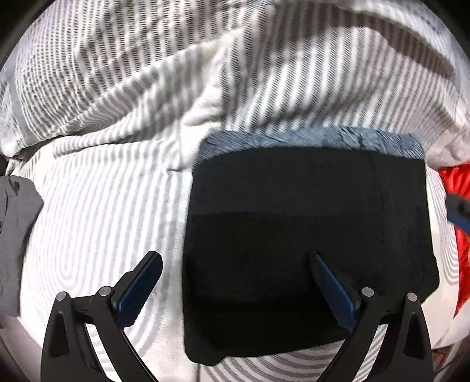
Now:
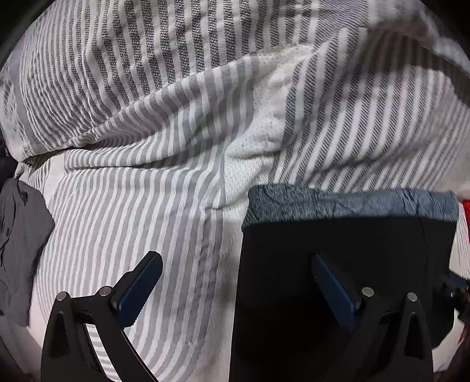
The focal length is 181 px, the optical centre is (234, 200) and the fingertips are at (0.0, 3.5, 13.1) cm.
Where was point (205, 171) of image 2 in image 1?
[167, 141]
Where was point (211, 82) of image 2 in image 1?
[166, 67]
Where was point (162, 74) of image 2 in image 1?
[131, 65]
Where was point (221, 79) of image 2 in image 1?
[174, 64]
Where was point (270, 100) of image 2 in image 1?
[214, 75]
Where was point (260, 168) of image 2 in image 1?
[209, 131]
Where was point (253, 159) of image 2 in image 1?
[203, 124]
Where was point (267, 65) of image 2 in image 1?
[210, 50]
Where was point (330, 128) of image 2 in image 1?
[263, 89]
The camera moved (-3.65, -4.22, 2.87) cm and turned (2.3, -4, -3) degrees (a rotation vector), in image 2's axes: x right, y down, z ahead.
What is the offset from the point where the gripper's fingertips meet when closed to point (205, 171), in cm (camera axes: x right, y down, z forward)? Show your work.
Match in image 1: (167, 141)
Lens distortion: too large to triangulate
Depth ≈ 19.5 cm
Right of the camera = (x - centre x) · depth / focal length = (205 - 234) · 19.5 / 181 = -3.1 cm
Down from the camera = (y - centre y) · depth / focal length = (171 - 200) · 19.5 / 181 = -3.1 cm
Offset = (right, down, depth) - fingertips = (-3.1, -3.1, 19.5) - (0.0, 3.5, 13.1) = (-3.1, -6.6, 6.4) cm
Is that point where the fingertips would close? no
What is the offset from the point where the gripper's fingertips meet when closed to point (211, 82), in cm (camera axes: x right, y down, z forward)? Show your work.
Match in image 1: (166, 67)
Lens distortion: too large to triangulate
Depth ≈ 13.6 cm
Right of the camera ≈ -2.0 cm
Down from the camera ≈ -10.5 cm
Offset = (right, down, depth) - fingertips = (-2.0, -10.5, 13.6) - (0.0, 3.5, 13.1) = (-2.0, -14.0, 0.5) cm
Is that point where the fingertips would close? no
